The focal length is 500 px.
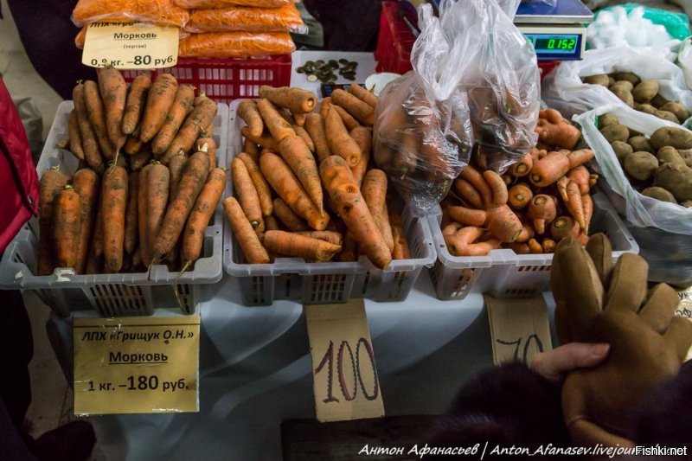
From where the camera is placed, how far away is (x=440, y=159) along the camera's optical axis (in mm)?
1099

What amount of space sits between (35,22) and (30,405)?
1369 millimetres

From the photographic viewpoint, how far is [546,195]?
3.87ft

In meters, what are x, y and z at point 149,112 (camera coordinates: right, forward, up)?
(-0.45, 1.14, 0.27)

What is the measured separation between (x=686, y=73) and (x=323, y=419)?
5.14 feet

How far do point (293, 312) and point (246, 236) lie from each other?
0.21 meters

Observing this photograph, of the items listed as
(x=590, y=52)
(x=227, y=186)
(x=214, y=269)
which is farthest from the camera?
(x=590, y=52)

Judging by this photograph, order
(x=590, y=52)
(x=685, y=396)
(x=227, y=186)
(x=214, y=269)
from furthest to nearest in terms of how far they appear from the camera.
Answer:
(x=590, y=52), (x=227, y=186), (x=214, y=269), (x=685, y=396)

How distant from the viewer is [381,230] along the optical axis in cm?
106

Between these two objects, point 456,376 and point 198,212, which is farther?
point 456,376

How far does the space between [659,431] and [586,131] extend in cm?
95

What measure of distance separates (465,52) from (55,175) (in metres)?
0.91

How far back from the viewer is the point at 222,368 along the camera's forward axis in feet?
3.95

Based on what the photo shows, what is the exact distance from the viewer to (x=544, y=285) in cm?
115

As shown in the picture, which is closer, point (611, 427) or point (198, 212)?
point (611, 427)

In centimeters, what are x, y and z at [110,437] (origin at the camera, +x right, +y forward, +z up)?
(-58, 123, -51)

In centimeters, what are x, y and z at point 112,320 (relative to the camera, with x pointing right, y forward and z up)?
(-46, 99, -18)

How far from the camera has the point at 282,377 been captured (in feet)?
4.16

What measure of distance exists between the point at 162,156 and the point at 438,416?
82 centimetres

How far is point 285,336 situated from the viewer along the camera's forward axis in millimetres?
1149

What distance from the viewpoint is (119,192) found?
40.8 inches

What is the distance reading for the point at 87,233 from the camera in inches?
40.1

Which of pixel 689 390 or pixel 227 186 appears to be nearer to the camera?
pixel 689 390
